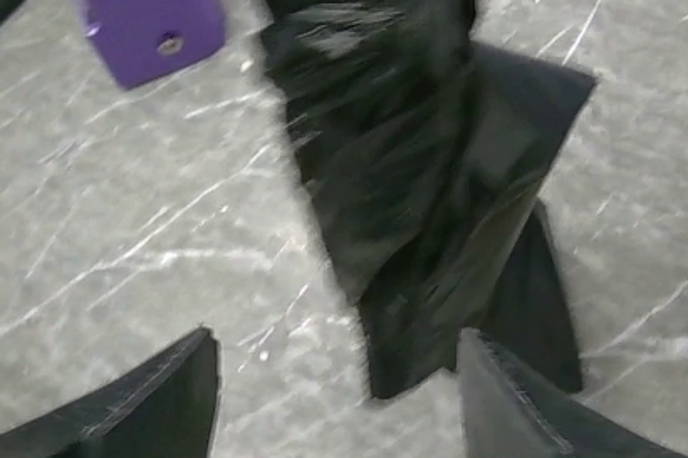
How far does the trash bag located at (427, 131) sit from the gripper fingertips in cm? It's 5.1 cm.
